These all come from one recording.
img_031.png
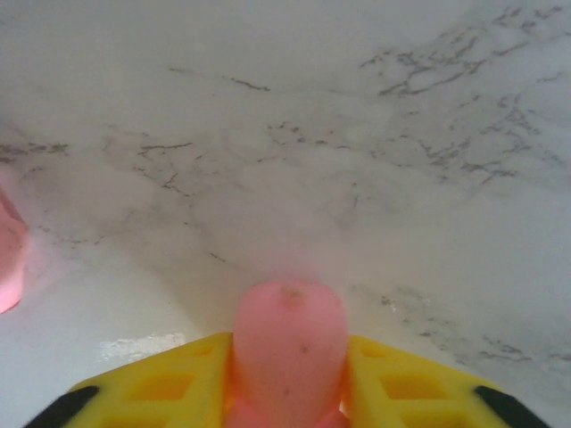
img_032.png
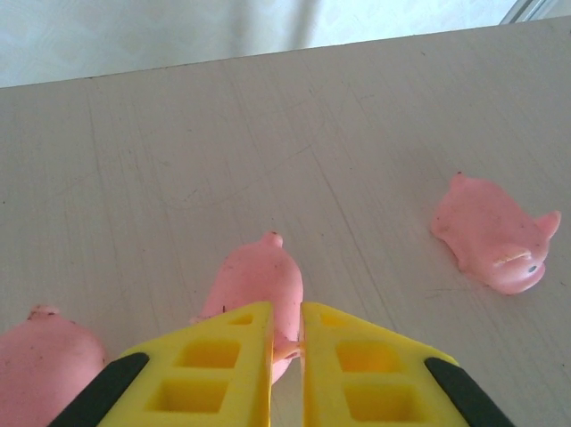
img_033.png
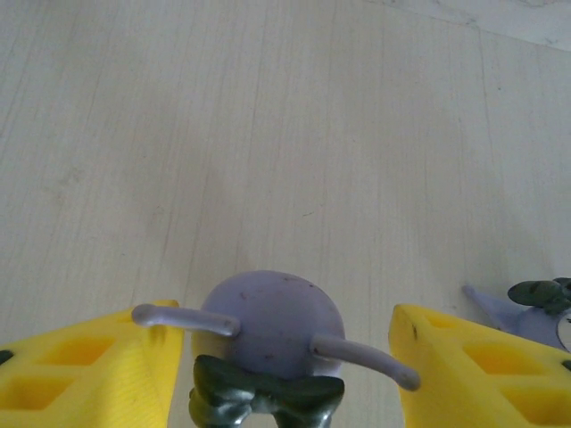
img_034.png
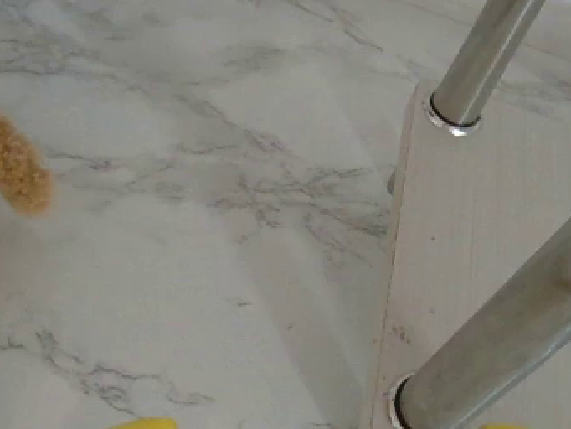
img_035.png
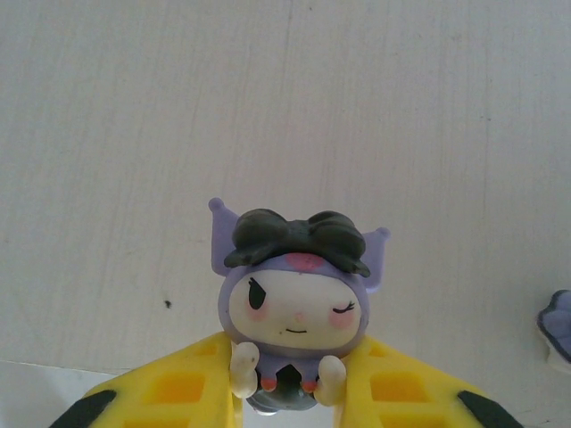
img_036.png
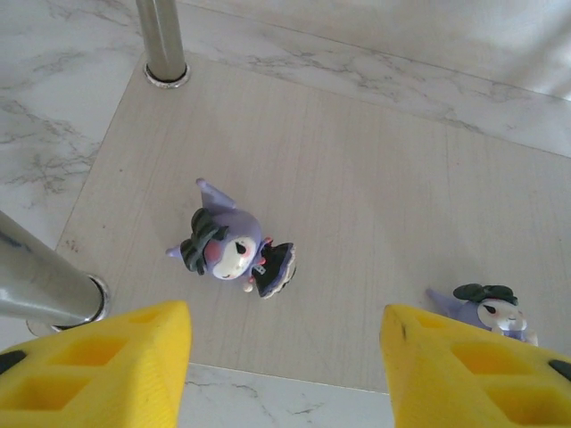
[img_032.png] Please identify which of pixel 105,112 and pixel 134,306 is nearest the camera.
pixel 134,306

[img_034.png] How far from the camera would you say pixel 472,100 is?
12.2 inches

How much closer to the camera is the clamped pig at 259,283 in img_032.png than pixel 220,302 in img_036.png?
3.4 inches

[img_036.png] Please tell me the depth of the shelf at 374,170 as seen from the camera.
9.6 inches

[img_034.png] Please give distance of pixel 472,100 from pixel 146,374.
7.7 inches

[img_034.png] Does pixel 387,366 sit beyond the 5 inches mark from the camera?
yes

